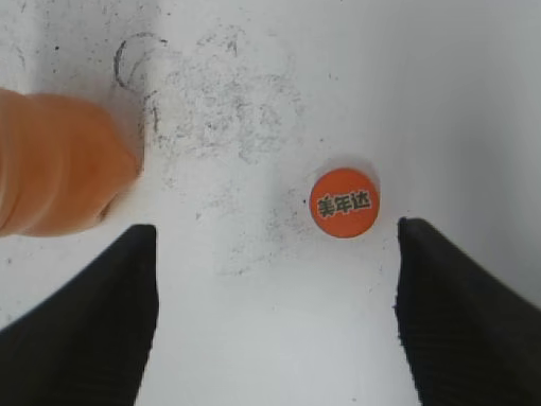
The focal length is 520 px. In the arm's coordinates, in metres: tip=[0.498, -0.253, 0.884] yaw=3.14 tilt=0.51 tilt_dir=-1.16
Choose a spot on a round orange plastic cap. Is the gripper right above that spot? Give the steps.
Round orange plastic cap: pixel (345, 196)
Going straight down, the gripper lands at: (323, 224)
Offset right in the picture ≈ 0.010 m
Offset up in the picture ≈ 0.012 m
Picture right, in the arm's axes = (cos(yaw), sin(yaw)) = (cos(3.14), sin(3.14)) = (-1.000, 0.002)
Picture up, in the arm's axes = (-sin(yaw), cos(yaw)) = (-0.002, -1.000)
Move = offset right · picture right + offset up · picture up = 0.010 · (-1.000, 0.002) + 0.012 · (-0.002, -1.000) = (-0.010, -0.012) m
Goal = tip + move = (0.498, -0.253) + (-0.010, -0.012) = (0.488, -0.265) m
Length of the move = √((-0.010)² + (-0.012)²) = 0.016 m
Lined up (within 0.02 m)? 0.016 < 0.02, so yes
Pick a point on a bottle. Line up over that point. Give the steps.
Bottle: pixel (36, 164)
Going straight down, the gripper lands at: (323, 224)
Offset right in the picture ≈ -0.087 m
Offset up in the picture ≈ 0.025 m
Picture right, in the arm's axes = (cos(yaw), sin(yaw)) = (cos(3.14), sin(3.14)) = (-1.000, 0.002)
Picture up, in the arm's axes = (-sin(yaw), cos(yaw)) = (-0.002, -1.000)
Move = offset right · picture right + offset up · picture up = -0.087 · (-1.000, 0.002) + 0.025 · (-0.002, -1.000) = (0.087, -0.025) m
Goal = tip + move = (0.498, -0.253) + (0.087, -0.025) = (0.585, -0.278) m
Length of the move = √(0.087² + (-0.025)²) = 0.091 m
Lined up to begin with (within 0.02 m)? 0.091 ≥ 0.02, so no
